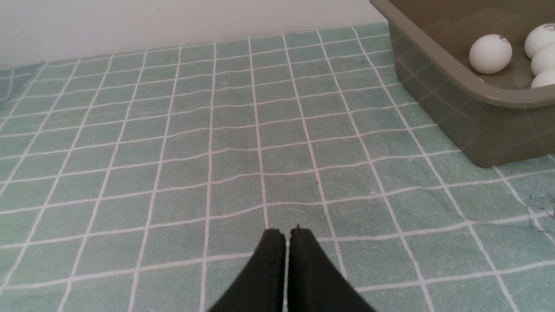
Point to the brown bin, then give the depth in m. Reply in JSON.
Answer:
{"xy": [438, 82], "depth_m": 0.324}

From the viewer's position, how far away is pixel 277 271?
90 millimetres

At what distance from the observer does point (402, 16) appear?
1.104 ft

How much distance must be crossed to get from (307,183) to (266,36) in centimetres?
28.5

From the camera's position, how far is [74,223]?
311 mm

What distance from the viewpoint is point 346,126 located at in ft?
1.236

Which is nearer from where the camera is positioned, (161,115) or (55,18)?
(161,115)

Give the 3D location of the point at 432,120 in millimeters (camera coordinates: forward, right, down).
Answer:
(373, 145, -39)

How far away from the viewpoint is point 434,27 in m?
0.425

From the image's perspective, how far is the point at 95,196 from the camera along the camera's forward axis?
0.332 metres

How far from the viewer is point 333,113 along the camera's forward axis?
1.291ft

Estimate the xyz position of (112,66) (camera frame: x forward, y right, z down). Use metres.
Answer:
(0.506, -0.215, -0.122)

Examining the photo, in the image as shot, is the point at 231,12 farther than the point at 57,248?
Yes

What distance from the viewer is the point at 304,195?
315 millimetres

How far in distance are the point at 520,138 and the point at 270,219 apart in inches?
7.69

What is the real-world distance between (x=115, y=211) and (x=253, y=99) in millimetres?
185

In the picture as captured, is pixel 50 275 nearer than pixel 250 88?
Yes

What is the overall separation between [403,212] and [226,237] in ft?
0.440
